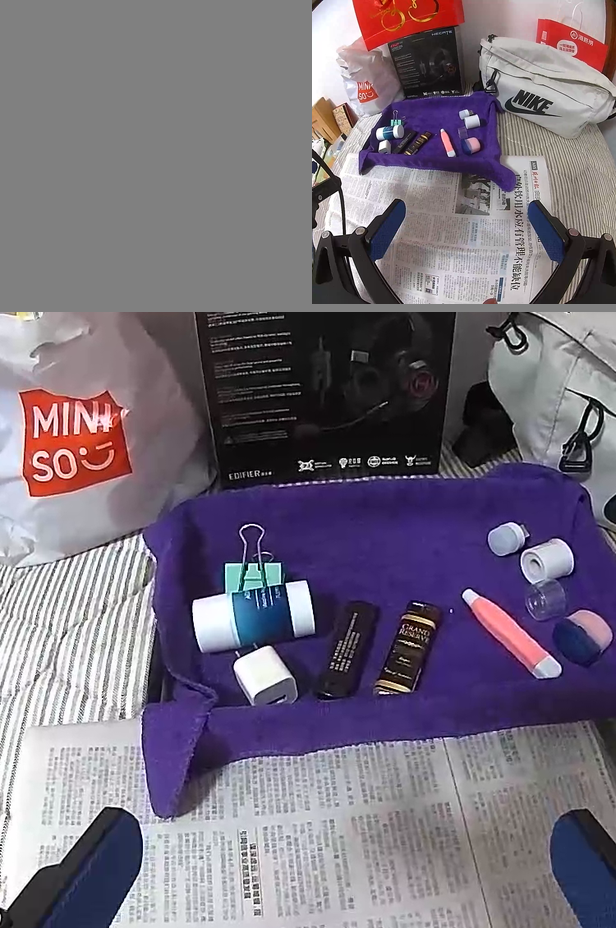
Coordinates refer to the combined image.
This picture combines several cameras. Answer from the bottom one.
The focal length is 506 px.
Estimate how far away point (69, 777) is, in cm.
27.3
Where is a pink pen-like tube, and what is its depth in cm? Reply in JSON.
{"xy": [510, 632], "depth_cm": 32.1}
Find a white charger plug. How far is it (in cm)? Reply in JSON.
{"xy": [265, 677], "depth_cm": 28.5}
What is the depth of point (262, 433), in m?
0.403
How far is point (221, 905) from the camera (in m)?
0.234
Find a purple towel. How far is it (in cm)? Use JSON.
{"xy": [397, 510], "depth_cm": 39.4}
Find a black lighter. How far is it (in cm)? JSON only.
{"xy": [345, 650], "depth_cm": 31.3}
